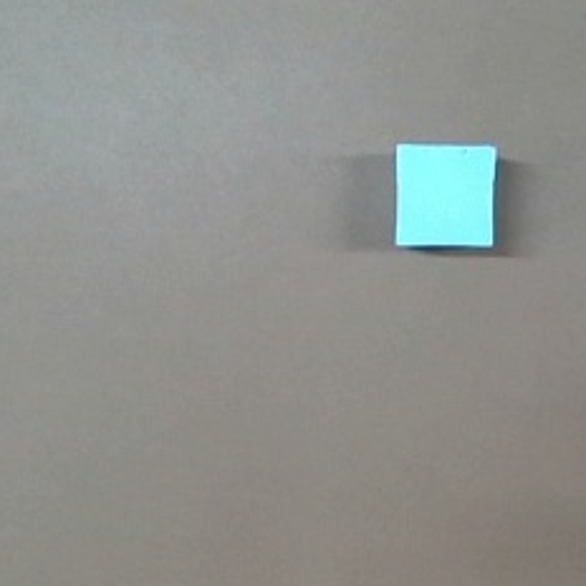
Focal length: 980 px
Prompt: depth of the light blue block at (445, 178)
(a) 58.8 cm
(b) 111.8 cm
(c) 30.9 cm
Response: (a) 58.8 cm

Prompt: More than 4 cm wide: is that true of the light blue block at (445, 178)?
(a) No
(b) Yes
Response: (b) Yes

